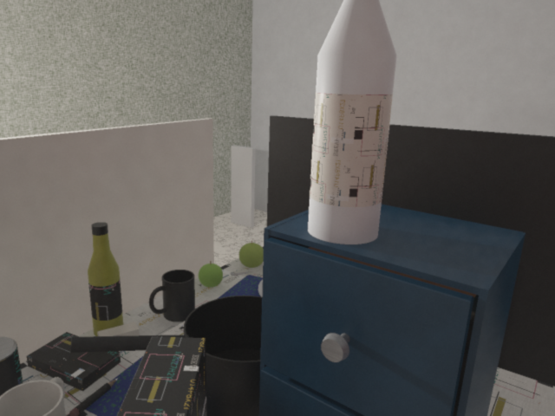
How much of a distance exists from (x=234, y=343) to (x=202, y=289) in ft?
0.872

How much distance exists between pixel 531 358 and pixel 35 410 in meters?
0.723

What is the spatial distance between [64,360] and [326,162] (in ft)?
2.000

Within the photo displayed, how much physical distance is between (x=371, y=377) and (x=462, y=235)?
186 millimetres

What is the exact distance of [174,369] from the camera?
17.07 inches

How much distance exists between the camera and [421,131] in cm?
67.2

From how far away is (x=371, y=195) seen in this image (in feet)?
1.487

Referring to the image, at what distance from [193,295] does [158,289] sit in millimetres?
80

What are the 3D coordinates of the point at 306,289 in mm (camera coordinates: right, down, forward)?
(30, 85, 468)

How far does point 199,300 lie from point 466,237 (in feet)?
2.244

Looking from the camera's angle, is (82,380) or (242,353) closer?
(82,380)

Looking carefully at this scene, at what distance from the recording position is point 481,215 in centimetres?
65.6

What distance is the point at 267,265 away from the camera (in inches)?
19.43

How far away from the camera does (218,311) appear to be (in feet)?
2.651

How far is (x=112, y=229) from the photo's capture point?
1.225 m

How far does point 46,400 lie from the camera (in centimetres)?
61.9

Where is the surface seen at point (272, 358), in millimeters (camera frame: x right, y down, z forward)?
(-6, 177, 520)

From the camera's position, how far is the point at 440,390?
15.94 inches

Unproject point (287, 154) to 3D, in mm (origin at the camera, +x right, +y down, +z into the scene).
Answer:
(17, -96, 801)
